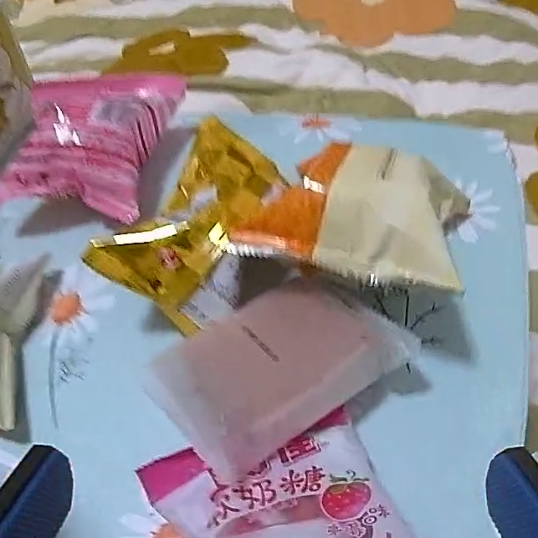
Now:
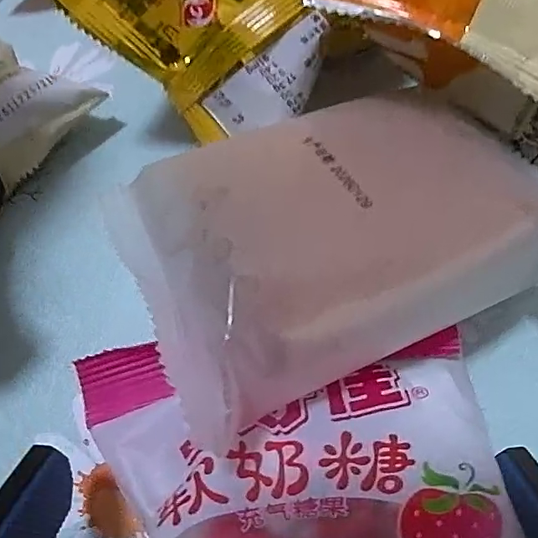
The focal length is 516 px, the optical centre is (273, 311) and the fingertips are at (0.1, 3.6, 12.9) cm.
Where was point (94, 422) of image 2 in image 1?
[155, 500]
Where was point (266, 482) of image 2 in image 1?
[256, 500]
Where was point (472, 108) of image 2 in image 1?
[333, 280]
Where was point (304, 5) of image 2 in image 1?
[227, 249]
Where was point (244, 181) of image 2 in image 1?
[214, 357]
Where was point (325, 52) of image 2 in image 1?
[243, 267]
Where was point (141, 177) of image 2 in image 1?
[155, 359]
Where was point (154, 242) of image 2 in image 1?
[173, 395]
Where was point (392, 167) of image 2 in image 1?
[288, 333]
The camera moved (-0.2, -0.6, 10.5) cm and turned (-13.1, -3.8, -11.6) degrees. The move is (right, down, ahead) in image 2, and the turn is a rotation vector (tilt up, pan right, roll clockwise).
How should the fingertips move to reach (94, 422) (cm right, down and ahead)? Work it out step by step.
In image 1: (155, 500)
Lens distortion: large, but it has little effect on this depth
Without the rotation = (155, 500) rotated by (13.1, 3.8, 11.6) degrees = (174, 352)
Parallax in x = 174 - 94 = 80 px
Pixels from centre = 174 - 273 = -99 px
Depth = (focal length · move right - pixels from centre · move ahead) / parallax = (516 · (-0.2) - (-99) · 10.5) / 80 = (-103.2 - (-1039.5)) / 80 = 936.3 / 80 = 11.7 cm
Right of the camera ≈ -4.3 cm
Down from the camera ≈ 2.7 cm
From the fingertips = (right, down, depth) - fingertips = (-4.3, 2.7, 11.7) - (0.1, 3.6, 12.9) = (-4.4, -0.9, -1.2) cm
Would closing now pinch that exact spot? maybe
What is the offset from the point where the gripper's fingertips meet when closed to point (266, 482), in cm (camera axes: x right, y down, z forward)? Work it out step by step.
In image 1: (256, 500)
Lens distortion: small
Without the rotation = (256, 500) rotated by (13.1, 3.8, 11.6) degrees = (266, 372)
Parallax in y = 372 - 482 = -110 px
Pixels from centre = 372 - 311 = 61 px
Depth = (focal length · move down - pixels from centre · move ahead) / parallax = (516 · (-0.6) - 61 · 10.5) / (-110) = (-309.6 - 640.5) / (-110) = -950.1 / (-110) = 8.6 cm
Right of the camera = (x - centre x) · depth / focal length = (266 - 273) · 8.6 / 516 = -0.1 cm
Down from the camera = (y - centre y) · depth / focal length = (482 - 311) · 8.6 / 516 = 2.8 cm
From the fingertips = (right, down, depth) - fingertips = (-0.1, 2.8, 8.6) - (0.1, 3.6, 12.9) = (-0.2, -0.8, -4.3) cm
Would closing now pinch that exact spot? maybe
